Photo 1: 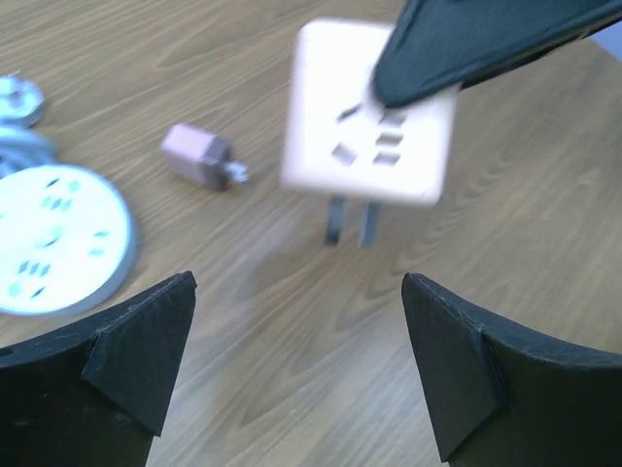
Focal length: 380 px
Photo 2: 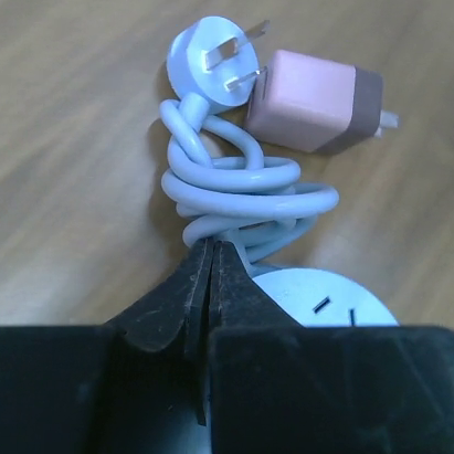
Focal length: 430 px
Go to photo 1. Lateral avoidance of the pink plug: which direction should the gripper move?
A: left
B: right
B: right
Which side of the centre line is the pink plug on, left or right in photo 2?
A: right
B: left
A: right
